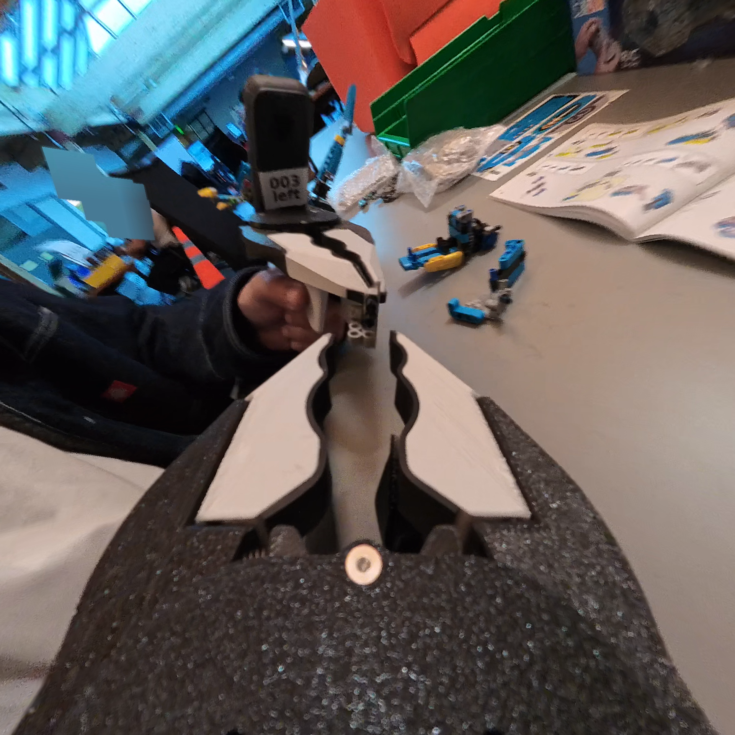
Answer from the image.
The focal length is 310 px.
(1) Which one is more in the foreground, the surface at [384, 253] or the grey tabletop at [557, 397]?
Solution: The grey tabletop at [557, 397]
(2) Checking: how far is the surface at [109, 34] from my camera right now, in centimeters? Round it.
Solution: About 423 cm
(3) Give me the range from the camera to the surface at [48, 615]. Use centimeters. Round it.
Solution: About 19 cm
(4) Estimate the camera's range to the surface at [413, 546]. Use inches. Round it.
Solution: About 7 in
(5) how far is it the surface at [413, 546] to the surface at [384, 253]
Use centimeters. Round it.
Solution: About 34 cm
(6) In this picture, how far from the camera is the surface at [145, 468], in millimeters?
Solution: About 330 mm
